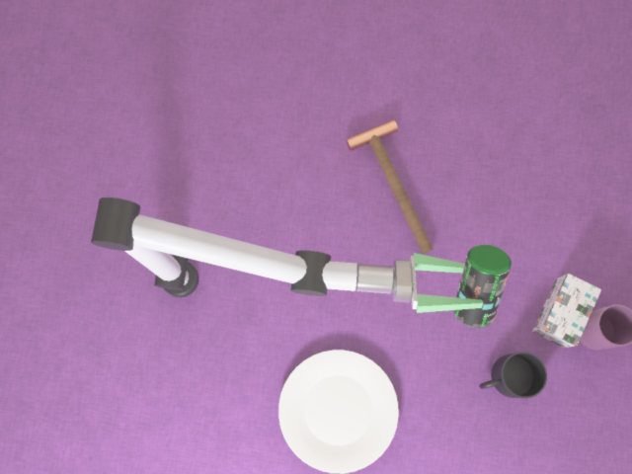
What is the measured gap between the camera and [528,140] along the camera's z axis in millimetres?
1481

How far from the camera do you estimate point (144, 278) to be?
142.2 cm

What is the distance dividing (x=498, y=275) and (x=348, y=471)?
53.5cm

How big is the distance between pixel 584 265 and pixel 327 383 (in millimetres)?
579

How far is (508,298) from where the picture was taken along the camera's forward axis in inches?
55.42

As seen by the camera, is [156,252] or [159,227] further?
[156,252]

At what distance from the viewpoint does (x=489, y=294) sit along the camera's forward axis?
1.04 meters

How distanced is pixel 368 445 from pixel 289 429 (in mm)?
156

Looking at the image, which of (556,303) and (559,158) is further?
(559,158)

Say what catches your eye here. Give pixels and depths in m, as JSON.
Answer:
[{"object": "plate", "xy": [338, 411], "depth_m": 1.358}, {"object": "can", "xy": [483, 283], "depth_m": 1.024}]

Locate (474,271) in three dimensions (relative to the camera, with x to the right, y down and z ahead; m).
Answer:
(0.234, 0.050, 1.021)

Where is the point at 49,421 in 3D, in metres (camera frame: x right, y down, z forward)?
(-0.523, 0.362, 1.361)

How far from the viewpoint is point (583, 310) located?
52.23 inches

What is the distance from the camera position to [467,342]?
1389 mm

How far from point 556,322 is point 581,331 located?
1.91 inches

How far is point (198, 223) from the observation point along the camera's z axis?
4.747ft

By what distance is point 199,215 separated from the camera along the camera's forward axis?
145.1 centimetres
